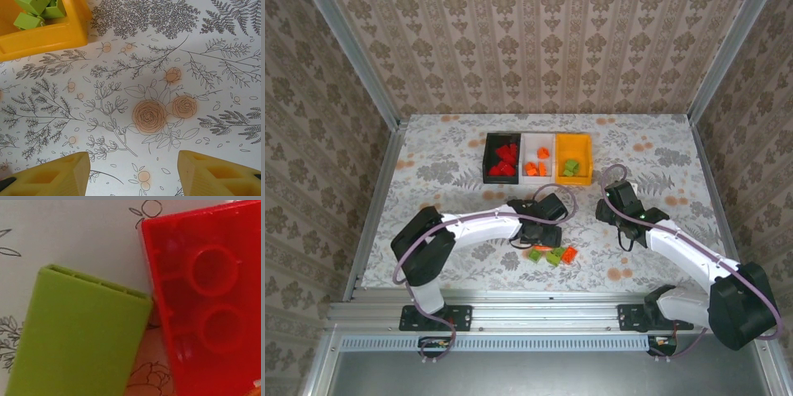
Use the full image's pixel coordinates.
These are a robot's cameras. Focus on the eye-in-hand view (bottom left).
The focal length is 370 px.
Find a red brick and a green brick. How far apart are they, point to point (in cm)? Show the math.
Red brick: at (216, 308), depth ≈ 10.0 cm
Green brick: at (79, 346), depth ≈ 10.0 cm
Gap across the image ≈ 3.8 cm
Depth gap = 10.0 - 10.0 = 0.0 cm
Distance = √(gap across the image² + depth gap²) = √(3.8² + 0.0²) = 3.8 cm
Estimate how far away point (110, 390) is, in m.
0.10
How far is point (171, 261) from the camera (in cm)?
9.8
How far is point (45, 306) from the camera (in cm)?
9.6
